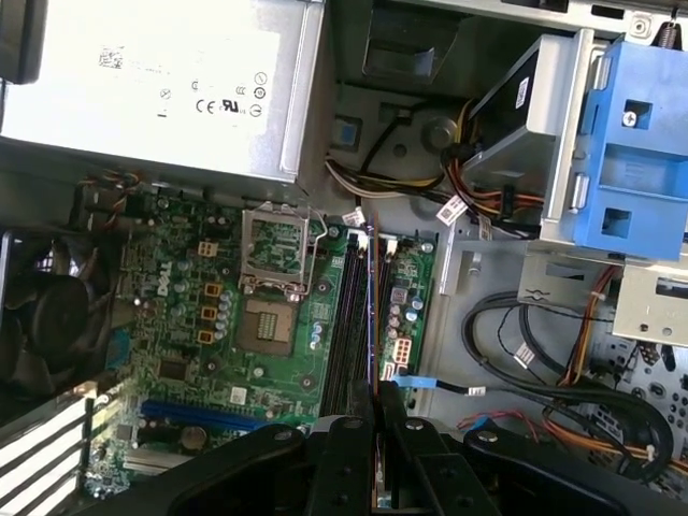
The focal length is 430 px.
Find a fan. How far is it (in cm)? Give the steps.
Pixel: (58, 278)
Edge pixels: (48, 395), (64, 235)
Apparent size = √((64 − 48)² + (395 − 235)²) = 161 px
Physical size ≈ 8.8 cm
Distance from the camera = focal length × physical size / apparent size = 430 × 8.8 / 161 = 23.5 cm
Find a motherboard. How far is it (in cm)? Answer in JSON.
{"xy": [232, 346], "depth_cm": 32.7}
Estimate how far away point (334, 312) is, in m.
0.33
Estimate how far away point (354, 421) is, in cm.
11.8
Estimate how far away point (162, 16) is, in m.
0.18
